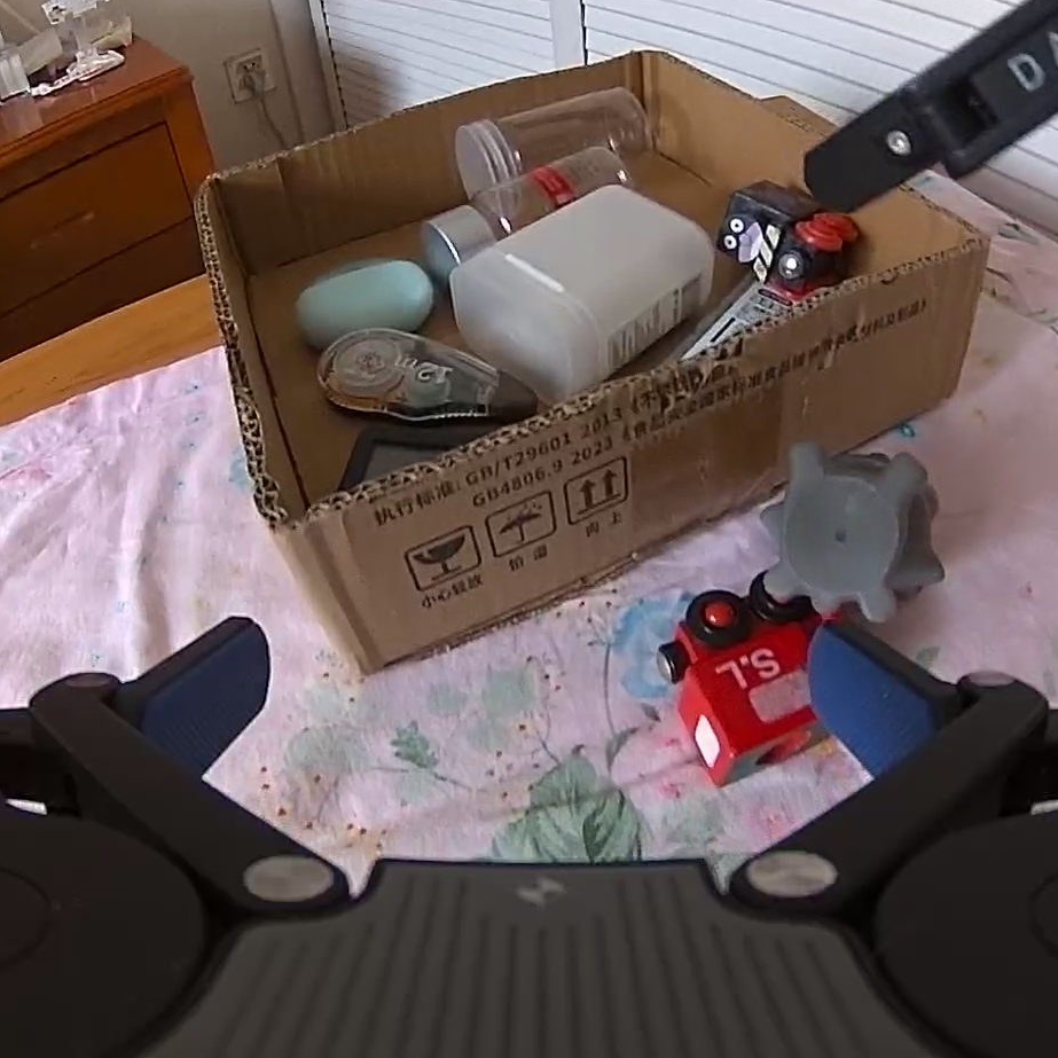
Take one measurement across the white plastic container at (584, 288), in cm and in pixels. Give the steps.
Physical size ≈ 10.0 cm
Edge pixels: (474, 352), (702, 230)
Apparent size = √((702 − 474)² + (352 − 230)²) = 259 px
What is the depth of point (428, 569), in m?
0.235
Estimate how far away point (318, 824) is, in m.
0.223
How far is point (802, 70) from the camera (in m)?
0.626
